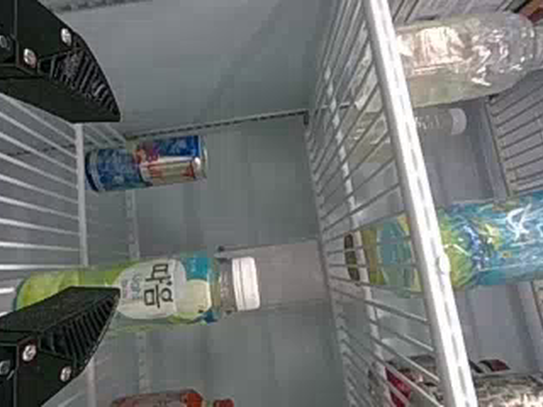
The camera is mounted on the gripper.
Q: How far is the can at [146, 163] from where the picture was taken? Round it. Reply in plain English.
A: The camera's distance to the can at [146, 163] comes out to 40 cm.
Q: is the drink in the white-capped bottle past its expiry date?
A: can't tell from the photo
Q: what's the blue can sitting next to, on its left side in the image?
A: a white wire rack
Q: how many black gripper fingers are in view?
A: two
